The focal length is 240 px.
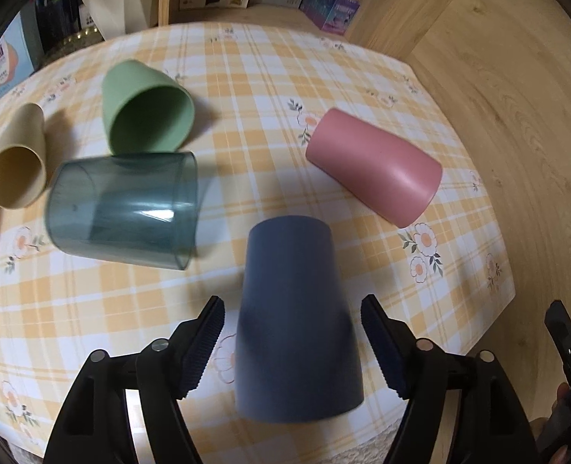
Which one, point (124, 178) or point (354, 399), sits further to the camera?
point (124, 178)

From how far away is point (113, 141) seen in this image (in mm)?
126

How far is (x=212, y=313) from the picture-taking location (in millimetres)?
95

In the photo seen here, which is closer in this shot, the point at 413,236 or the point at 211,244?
the point at 211,244

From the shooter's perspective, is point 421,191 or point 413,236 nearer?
point 421,191

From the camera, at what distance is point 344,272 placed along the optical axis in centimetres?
18.0

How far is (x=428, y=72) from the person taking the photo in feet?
1.21

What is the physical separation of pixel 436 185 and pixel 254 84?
0.22 metres

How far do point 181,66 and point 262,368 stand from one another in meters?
0.31

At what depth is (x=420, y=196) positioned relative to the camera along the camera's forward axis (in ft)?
0.50

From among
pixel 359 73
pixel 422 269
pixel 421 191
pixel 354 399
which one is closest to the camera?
pixel 354 399

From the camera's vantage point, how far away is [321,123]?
0.548 ft

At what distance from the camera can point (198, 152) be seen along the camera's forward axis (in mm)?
182

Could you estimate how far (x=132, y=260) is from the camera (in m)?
0.11

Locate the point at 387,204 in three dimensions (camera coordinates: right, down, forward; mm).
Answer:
(79, -22, 170)

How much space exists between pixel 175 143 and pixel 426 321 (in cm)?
27.8

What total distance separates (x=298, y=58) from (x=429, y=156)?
0.820ft

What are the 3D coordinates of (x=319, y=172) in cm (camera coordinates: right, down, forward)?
(3.1, -5.4, 20.7)

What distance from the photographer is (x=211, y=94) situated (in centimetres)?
20.9

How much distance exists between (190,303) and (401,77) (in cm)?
53.3

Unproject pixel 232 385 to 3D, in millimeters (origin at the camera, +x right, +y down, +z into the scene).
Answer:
(-36, 101, 130)

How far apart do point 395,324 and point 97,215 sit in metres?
0.15

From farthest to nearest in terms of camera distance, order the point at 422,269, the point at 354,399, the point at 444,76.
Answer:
the point at 444,76, the point at 422,269, the point at 354,399
